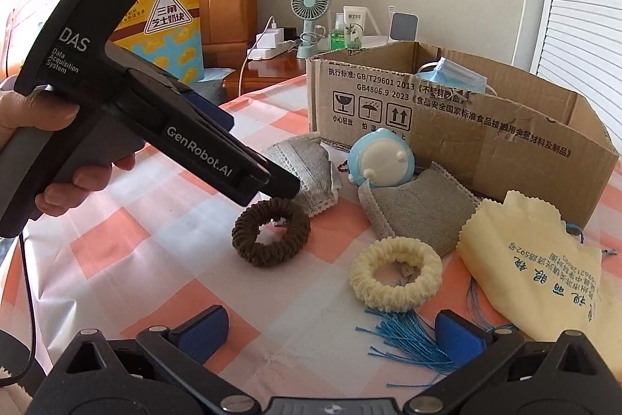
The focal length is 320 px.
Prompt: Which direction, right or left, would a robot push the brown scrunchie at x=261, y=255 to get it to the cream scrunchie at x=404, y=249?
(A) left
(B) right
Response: B

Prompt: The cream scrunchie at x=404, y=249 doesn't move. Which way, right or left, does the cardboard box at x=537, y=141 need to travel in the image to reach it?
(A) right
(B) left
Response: B

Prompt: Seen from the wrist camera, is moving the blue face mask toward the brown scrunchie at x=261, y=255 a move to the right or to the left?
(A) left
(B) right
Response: A

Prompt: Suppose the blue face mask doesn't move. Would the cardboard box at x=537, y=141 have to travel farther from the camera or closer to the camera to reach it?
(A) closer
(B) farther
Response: B

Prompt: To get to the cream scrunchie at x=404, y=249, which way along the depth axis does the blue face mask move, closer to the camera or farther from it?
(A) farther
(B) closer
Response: B

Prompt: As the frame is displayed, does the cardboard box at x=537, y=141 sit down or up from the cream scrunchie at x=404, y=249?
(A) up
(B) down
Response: A

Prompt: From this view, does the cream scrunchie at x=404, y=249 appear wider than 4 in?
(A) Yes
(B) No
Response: B

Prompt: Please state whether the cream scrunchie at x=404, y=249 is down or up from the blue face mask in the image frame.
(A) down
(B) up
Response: A

